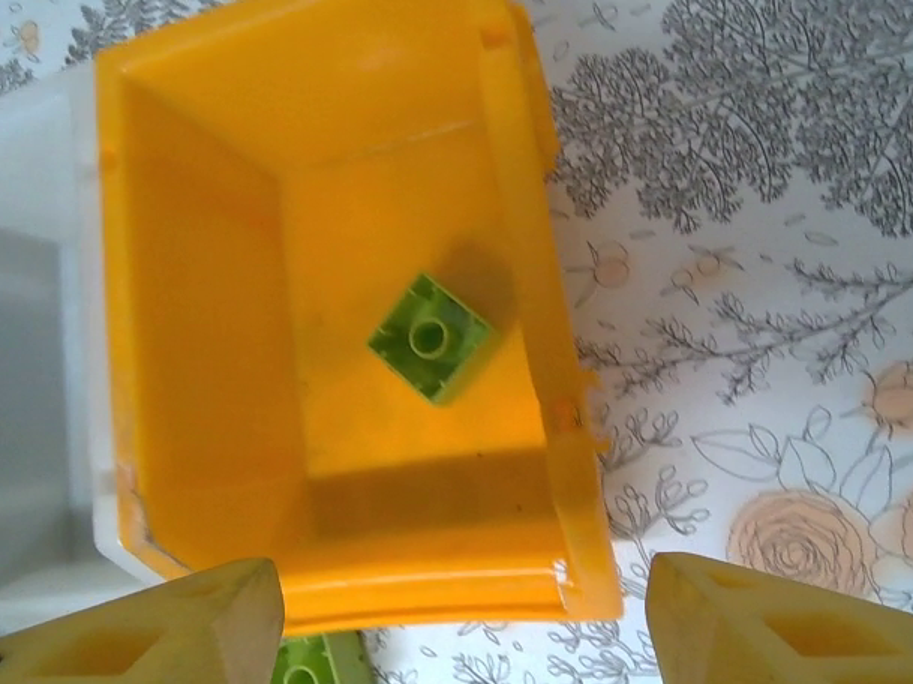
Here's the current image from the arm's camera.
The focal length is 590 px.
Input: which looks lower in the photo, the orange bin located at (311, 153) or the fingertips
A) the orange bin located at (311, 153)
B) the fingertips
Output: B) the fingertips
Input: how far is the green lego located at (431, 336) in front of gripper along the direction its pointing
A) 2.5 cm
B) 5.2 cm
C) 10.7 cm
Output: C) 10.7 cm
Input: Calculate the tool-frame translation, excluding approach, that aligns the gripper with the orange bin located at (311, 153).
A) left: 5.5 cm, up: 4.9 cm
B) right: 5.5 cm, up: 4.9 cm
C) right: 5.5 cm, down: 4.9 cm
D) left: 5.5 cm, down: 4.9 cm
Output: A) left: 5.5 cm, up: 4.9 cm
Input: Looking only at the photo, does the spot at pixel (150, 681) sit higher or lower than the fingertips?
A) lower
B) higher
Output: A) lower
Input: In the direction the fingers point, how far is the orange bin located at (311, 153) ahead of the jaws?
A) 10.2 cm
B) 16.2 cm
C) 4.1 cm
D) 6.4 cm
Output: B) 16.2 cm
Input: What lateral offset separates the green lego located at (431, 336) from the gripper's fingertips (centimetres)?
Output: left: 0.9 cm
